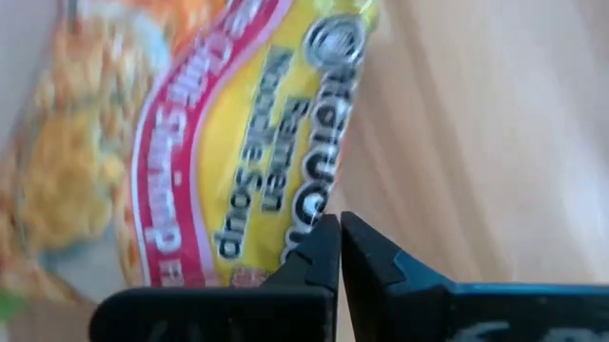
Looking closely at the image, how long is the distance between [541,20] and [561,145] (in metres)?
0.06

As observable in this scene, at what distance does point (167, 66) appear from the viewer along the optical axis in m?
0.11

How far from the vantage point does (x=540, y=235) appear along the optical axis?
12.5 centimetres

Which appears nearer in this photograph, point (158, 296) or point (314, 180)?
point (158, 296)

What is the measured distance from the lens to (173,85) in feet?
0.36

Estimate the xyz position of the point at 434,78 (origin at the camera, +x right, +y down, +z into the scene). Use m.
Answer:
(0.054, -0.041, 0.134)

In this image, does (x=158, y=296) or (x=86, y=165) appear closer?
(x=158, y=296)

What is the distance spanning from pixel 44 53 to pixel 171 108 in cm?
7.1

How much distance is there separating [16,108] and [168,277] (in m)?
0.10

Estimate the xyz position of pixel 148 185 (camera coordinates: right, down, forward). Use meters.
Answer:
(-0.056, 0.005, 0.106)

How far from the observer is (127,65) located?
0.373ft

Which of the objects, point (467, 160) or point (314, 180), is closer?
point (314, 180)

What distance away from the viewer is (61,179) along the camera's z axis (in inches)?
4.32

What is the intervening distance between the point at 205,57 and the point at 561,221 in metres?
0.16

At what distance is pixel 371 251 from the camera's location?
7.4 centimetres

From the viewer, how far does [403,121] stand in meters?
0.13

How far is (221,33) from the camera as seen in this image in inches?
4.43

